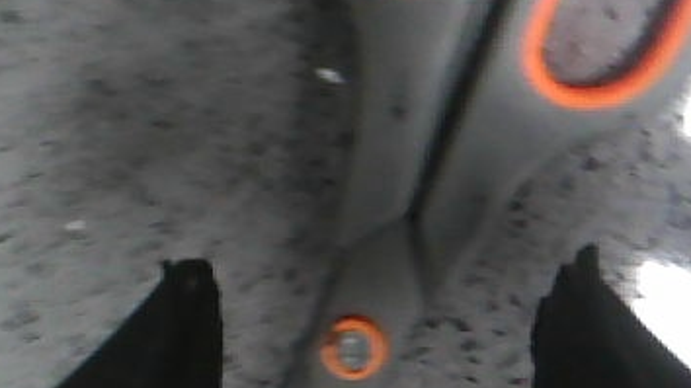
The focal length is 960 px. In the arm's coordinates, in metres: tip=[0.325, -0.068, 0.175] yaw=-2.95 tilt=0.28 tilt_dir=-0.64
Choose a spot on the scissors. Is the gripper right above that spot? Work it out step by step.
Scissors: pixel (463, 102)
Where the gripper would land: (428, 213)
Gap right in the image ≈ 0.005 m
Gap up in the image ≈ 0.019 m
Image right, in the arm's axes = (cos(yaw), sin(yaw)) = (cos(-2.95), sin(-2.95)) = (-0.982, -0.190)
Image up, in the arm's axes = (-sin(yaw), cos(yaw)) = (0.190, -0.982)
Move = gap right × image right + gap up × image up = 0.005 × (-0.982, -0.190) + 0.019 × (0.190, -0.982) = (-0.001, -0.020) m
Goal = tip + move = (0.325, -0.068) + (-0.001, -0.020) = (0.324, -0.088) m
Distance to move = √((-0.001)² + (-0.020)²) = 0.02002 m
Lined up (within 0.02 m)? 0.02002 ≥ 0.02, so no
